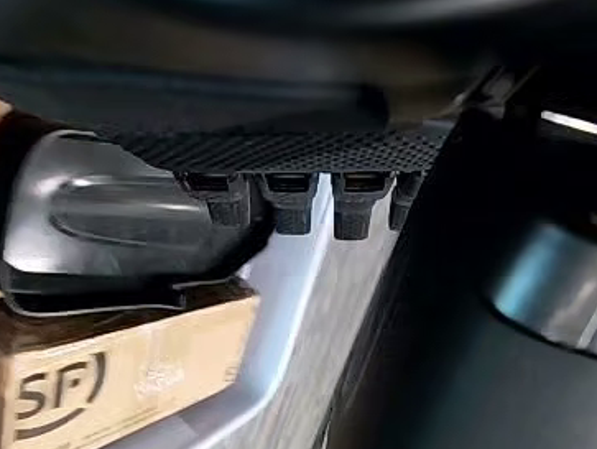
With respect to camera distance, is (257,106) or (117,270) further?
(117,270)

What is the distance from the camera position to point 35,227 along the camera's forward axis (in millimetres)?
326

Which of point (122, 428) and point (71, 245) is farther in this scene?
point (122, 428)

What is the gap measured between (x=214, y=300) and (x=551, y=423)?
0.444 m

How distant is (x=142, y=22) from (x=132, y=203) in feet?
1.116

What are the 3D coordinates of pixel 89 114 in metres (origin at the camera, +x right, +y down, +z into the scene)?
(-0.026, -0.013, 0.065)

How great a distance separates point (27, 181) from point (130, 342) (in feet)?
0.540

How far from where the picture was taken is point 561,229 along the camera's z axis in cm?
4.8

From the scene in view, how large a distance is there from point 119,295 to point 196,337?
0.347 feet

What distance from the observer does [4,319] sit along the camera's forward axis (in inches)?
14.42

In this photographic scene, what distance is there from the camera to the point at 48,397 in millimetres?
379

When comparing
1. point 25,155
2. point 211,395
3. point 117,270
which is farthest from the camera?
point 211,395

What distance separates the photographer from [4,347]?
0.350 metres

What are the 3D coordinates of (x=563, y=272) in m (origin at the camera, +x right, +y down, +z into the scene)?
(0.027, 0.005, 0.048)

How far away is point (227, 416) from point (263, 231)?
0.220 m

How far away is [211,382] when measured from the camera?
1.750 ft

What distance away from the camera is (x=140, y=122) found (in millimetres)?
67

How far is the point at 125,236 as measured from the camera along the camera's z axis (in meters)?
0.383

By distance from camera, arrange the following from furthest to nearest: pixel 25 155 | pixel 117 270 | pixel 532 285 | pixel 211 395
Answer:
1. pixel 211 395
2. pixel 117 270
3. pixel 25 155
4. pixel 532 285

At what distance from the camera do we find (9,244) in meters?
0.320

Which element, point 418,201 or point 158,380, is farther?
point 158,380

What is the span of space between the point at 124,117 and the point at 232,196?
73 mm

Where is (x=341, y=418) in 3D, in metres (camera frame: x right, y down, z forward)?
(0.007, 0.030, 0.074)
